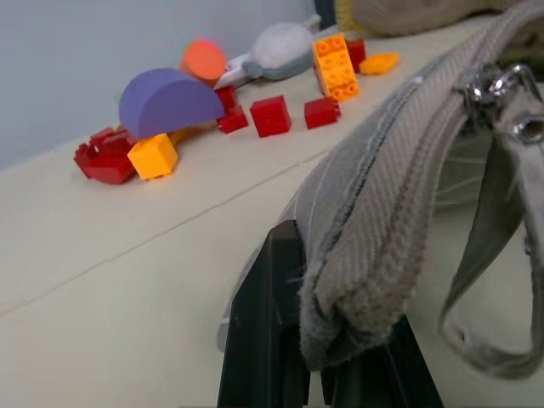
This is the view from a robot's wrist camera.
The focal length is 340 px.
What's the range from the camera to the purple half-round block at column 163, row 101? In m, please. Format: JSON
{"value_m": 0.318}
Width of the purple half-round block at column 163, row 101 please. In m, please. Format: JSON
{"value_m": 0.060}
